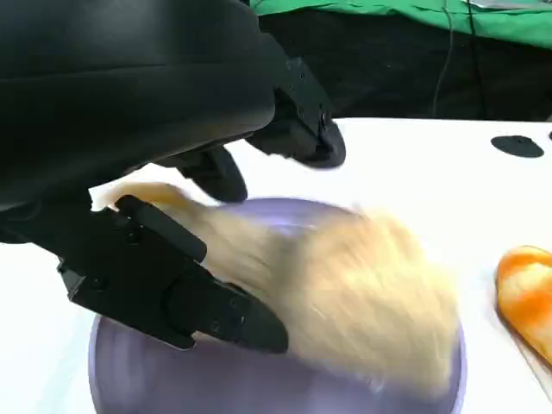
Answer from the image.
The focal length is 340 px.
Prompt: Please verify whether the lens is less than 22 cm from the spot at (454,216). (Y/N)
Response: N

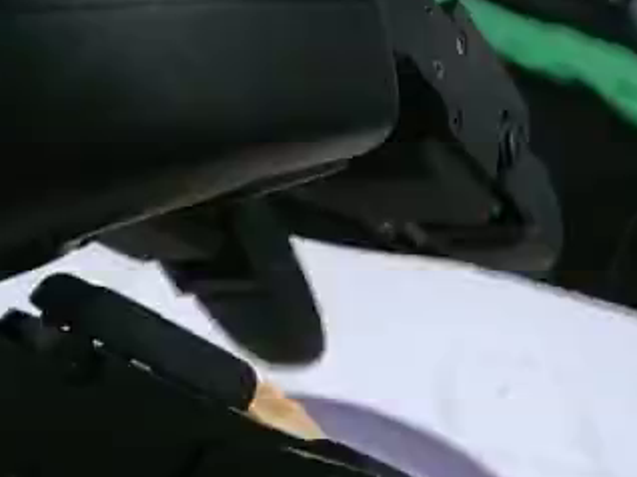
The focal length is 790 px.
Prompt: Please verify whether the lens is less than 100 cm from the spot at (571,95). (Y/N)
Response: Y

